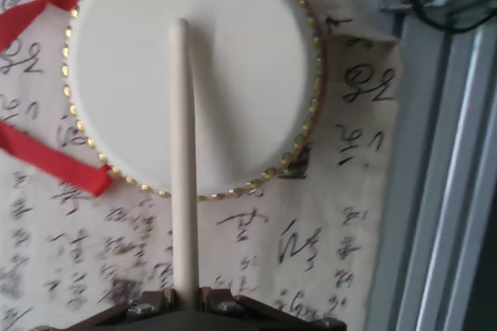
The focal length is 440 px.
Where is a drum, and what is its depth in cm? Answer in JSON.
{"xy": [255, 45], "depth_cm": 26.1}
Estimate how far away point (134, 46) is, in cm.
27.0
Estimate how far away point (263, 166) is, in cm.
28.1
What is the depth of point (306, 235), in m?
0.397
